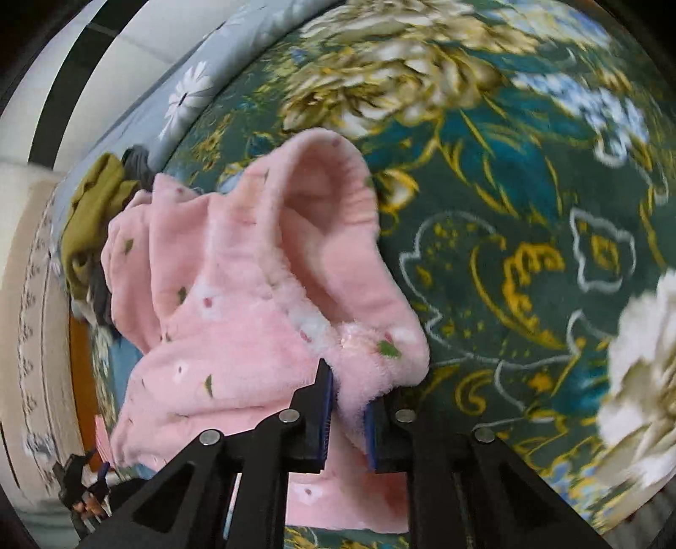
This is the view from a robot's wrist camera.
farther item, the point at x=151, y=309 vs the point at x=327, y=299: The point at x=151, y=309.
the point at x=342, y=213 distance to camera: 6.2 inches.
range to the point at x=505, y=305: 4.8 inches.
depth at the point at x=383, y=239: 6.3 inches.
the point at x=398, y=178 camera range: 6.3 inches.
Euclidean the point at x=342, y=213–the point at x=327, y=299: 2.3 inches.
